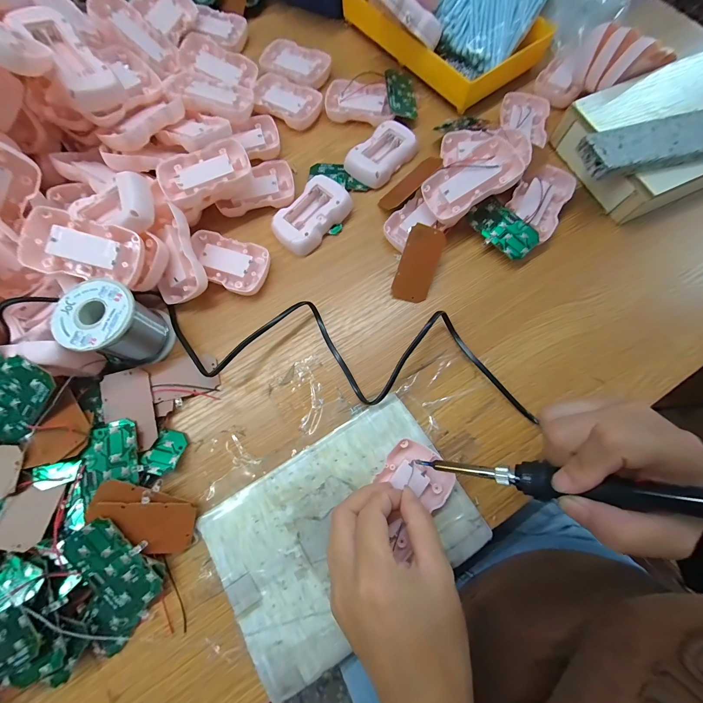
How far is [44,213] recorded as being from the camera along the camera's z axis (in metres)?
0.25

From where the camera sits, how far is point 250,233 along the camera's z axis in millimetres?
331

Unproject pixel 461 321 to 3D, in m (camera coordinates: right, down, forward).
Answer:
(0.111, -0.030, 0.302)

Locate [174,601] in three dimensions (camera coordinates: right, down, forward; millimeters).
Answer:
(-140, 198, 237)

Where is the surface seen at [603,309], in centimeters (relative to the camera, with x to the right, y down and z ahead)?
(25.9, -4.3, 30.6)

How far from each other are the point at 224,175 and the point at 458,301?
26.8cm

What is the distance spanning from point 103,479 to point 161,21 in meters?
0.53

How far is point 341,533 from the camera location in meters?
0.19

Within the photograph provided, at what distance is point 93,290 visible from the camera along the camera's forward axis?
0.803 feet

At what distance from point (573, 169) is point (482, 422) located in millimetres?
316

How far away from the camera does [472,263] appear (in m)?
0.31

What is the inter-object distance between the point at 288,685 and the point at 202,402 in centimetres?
22.6

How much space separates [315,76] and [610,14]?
1.219 ft

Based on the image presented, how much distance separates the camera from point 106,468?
0.792 feet

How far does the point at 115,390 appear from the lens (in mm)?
267

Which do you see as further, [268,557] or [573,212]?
[573,212]

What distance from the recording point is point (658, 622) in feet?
0.51

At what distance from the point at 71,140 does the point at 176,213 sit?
0.19m

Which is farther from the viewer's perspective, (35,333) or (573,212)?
(573,212)

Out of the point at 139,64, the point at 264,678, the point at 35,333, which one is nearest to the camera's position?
the point at 264,678

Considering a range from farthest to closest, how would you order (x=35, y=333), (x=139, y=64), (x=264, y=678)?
(x=139, y=64), (x=35, y=333), (x=264, y=678)

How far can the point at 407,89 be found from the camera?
0.37m

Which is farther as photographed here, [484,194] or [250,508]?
[484,194]
